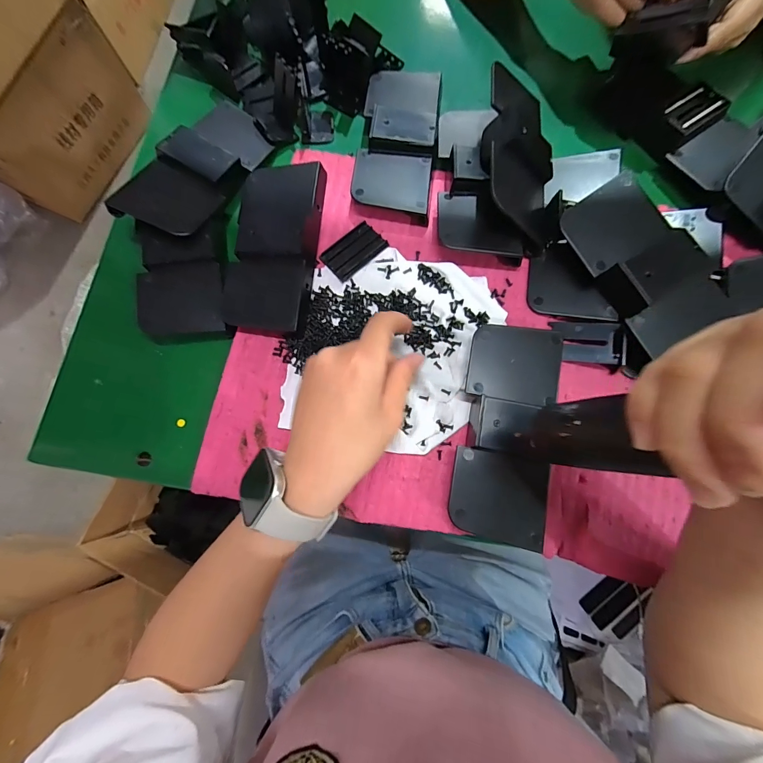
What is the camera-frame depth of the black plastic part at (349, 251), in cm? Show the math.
Opposite edges: (330, 270), (377, 232)
Actual size parallel to the image plane ≈ 5.5 cm
Size in the image = √((377 - 330)² + (270 - 232)²) = 60 px
Focal length ≈ 370 px
Depth = focal length · actual size / size in the image = 370 · 5.5 / 60 = 33.9 cm
